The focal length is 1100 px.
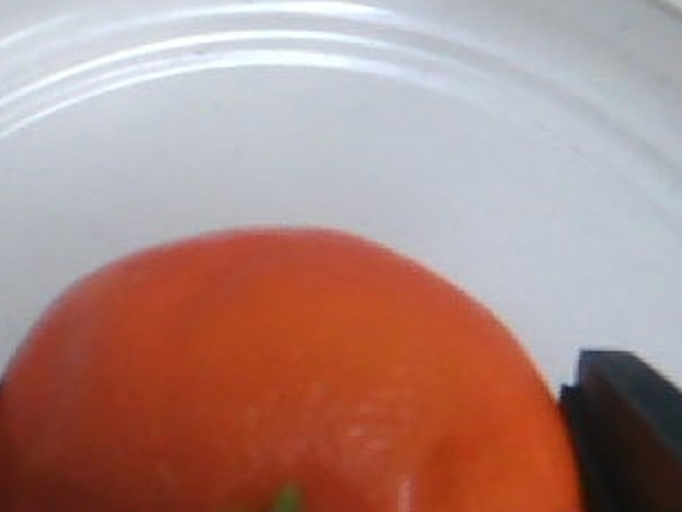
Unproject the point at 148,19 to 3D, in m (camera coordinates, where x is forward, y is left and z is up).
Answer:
(0.177, 0.032, 0.039)

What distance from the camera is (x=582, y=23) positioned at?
0.186 metres

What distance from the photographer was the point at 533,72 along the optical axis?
0.189 meters

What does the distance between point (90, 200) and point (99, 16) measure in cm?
3.0

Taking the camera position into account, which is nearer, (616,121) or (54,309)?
(54,309)

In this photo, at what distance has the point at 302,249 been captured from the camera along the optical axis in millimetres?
111

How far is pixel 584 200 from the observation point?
0.188 metres

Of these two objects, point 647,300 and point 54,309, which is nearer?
point 54,309

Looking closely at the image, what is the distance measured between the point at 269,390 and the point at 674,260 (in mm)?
110

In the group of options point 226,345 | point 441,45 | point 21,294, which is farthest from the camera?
point 441,45

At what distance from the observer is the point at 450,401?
3.94 inches

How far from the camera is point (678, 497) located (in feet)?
0.288

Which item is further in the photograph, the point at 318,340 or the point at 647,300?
the point at 647,300

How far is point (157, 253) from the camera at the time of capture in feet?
0.376

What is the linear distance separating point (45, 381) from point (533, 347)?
0.094 meters

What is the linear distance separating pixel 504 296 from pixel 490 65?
4.0cm

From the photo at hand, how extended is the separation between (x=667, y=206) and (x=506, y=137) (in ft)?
0.094

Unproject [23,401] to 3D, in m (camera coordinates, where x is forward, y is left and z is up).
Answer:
(0.100, 0.029, -0.013)

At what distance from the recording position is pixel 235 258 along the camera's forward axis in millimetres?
109

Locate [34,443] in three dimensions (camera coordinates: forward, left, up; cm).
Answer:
(9.4, 2.6, -1.6)

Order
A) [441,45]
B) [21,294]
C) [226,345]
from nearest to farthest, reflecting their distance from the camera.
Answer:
[226,345]
[21,294]
[441,45]

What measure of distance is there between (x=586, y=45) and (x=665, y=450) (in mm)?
110

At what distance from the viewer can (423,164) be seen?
0.612ft
